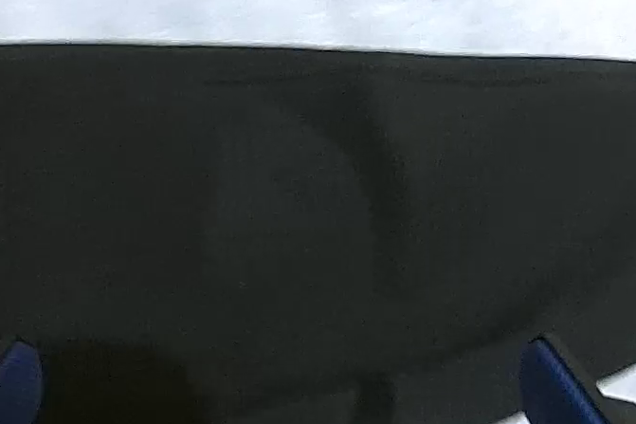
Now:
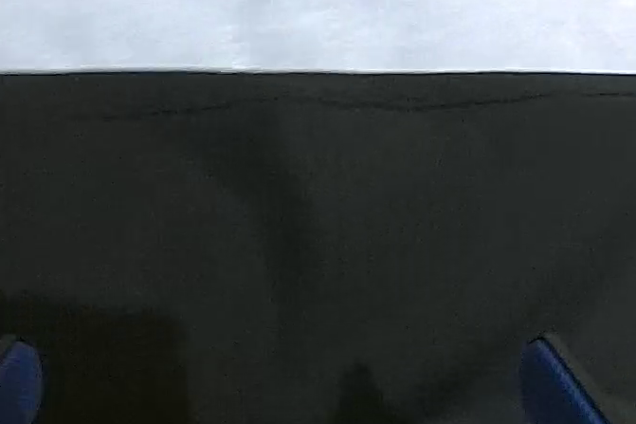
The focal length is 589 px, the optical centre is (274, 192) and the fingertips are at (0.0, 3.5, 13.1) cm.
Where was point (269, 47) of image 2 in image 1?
[354, 32]
